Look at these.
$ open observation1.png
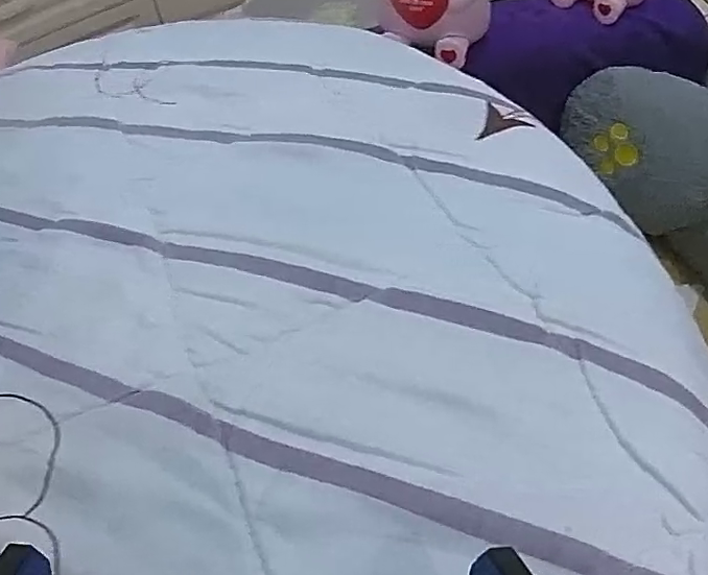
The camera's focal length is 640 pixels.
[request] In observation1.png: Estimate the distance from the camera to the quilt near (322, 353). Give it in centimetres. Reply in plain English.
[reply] The distance between the lens and the quilt near (322, 353) is 18.3 centimetres.
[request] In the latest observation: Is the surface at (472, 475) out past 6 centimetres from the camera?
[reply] yep
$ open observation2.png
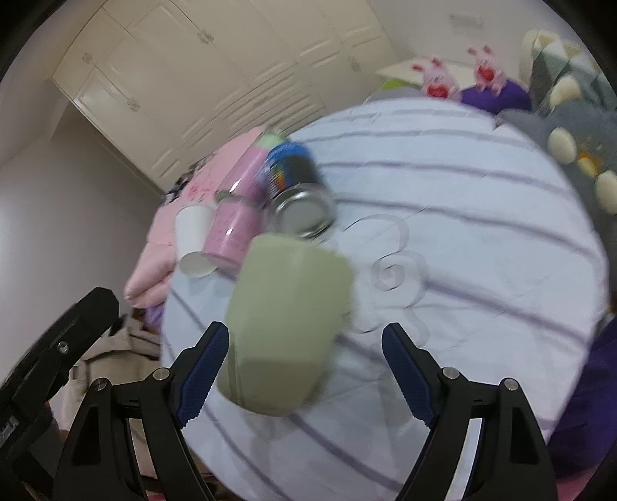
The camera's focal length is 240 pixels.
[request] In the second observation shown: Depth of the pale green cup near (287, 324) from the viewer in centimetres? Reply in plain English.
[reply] The depth at the pale green cup near (287, 324) is 12.2 centimetres.
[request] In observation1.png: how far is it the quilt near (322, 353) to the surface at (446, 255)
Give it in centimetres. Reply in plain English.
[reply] The distance of the quilt near (322, 353) from the surface at (446, 255) is about 5.3 centimetres.
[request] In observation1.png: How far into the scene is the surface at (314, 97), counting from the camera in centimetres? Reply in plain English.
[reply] The depth at the surface at (314, 97) is 28.3 centimetres.
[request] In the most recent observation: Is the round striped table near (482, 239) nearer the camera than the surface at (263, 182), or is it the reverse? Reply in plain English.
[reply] For the round striped table near (482, 239) versus the surface at (263, 182), closer to the camera is the round striped table near (482, 239).
